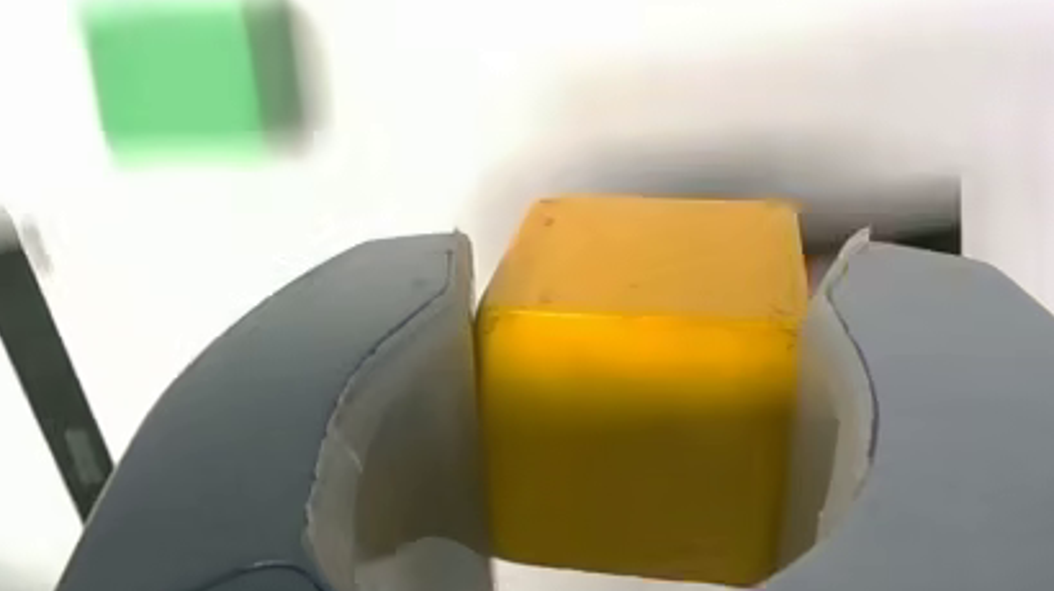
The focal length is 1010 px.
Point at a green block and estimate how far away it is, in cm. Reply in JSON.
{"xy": [196, 78], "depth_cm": 23.6}
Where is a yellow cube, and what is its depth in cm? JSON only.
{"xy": [697, 361], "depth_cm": 11.2}
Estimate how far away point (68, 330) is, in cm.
31.3
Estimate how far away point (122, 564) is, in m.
0.078
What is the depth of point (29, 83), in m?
0.280
